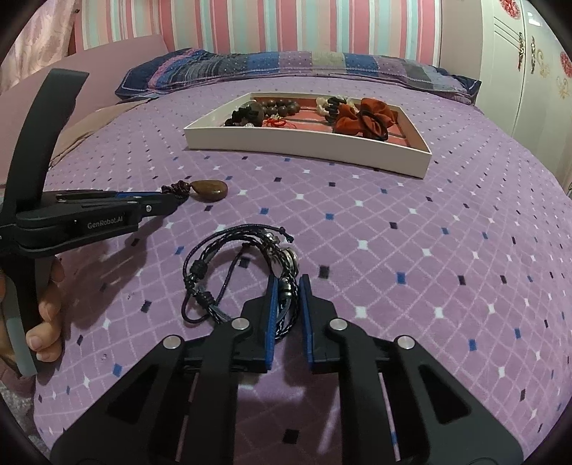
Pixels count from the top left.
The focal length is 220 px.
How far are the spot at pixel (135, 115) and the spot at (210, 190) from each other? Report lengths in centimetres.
approximately 80.2 centimetres
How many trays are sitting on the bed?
There is one tray on the bed.
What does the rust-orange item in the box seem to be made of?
It seems to be made of soft, gathered fabric.
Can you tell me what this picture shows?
A hand holds a black gripper over a bed with a purple patterned cover, where a tangle of black cord lies in front of a shallow white-sided box holding hair ties and other small items.
